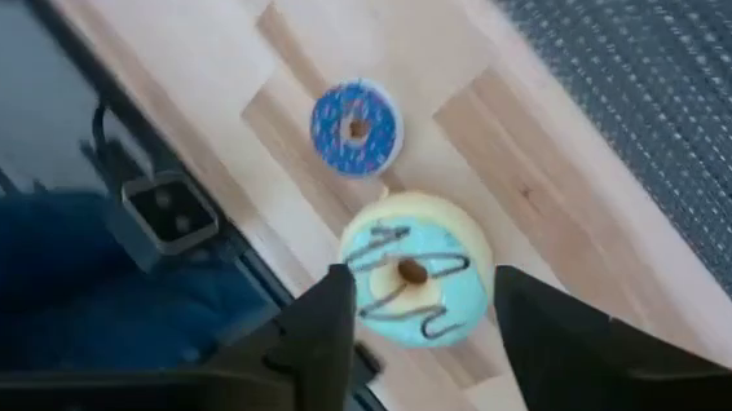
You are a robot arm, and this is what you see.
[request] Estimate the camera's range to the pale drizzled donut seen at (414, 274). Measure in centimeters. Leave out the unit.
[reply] 21.3
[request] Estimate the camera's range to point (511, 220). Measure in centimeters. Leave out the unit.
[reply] 20.7
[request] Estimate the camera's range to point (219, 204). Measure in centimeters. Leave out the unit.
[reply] 26.7
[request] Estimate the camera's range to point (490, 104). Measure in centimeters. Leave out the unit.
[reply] 19.5
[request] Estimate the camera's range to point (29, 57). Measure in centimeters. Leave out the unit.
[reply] 28.3
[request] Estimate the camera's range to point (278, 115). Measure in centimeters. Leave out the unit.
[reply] 23.4
